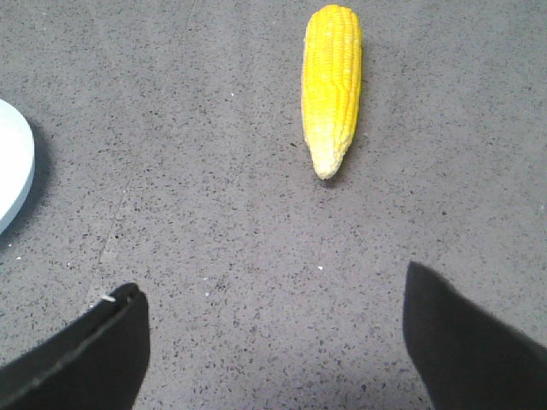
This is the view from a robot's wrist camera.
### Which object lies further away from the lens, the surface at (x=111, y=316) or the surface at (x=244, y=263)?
The surface at (x=244, y=263)

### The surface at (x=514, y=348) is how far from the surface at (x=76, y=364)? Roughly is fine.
0.08 meters

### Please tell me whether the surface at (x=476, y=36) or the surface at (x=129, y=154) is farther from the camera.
The surface at (x=476, y=36)

